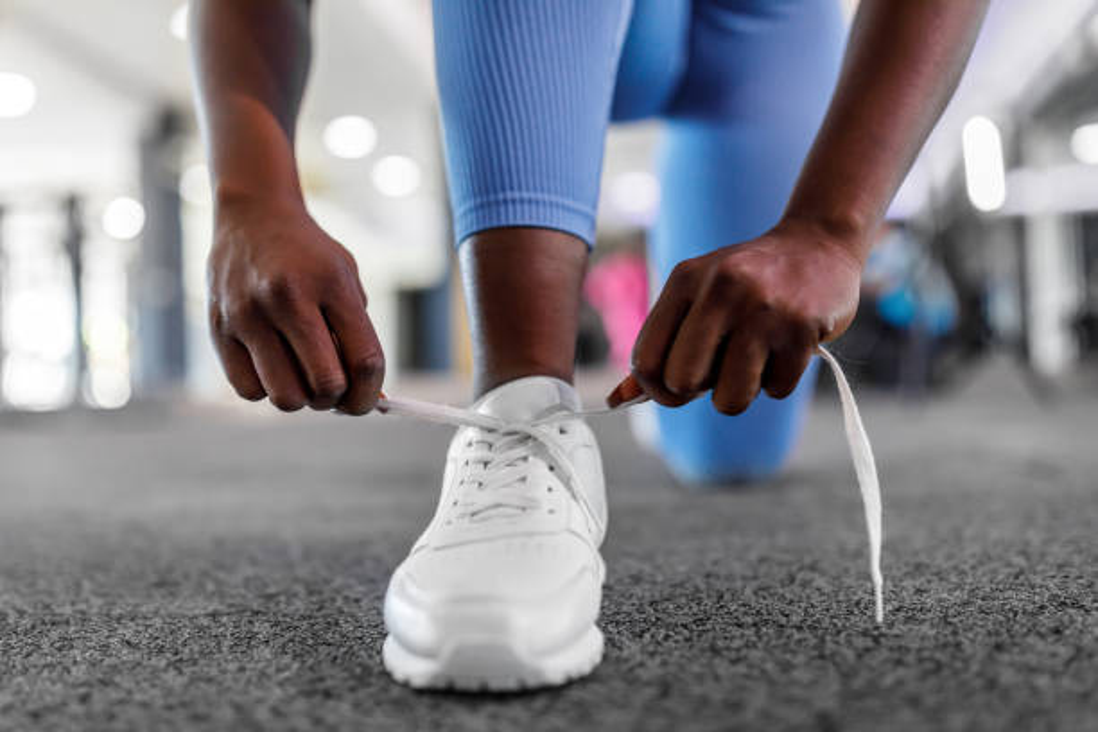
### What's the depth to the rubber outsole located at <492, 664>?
49.4 cm.

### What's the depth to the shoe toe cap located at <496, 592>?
51.3 cm.

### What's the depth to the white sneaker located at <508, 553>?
54.5 cm.

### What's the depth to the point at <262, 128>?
63.4 cm.

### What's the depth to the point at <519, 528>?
56.4 cm.

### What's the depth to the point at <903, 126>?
56.6 cm.

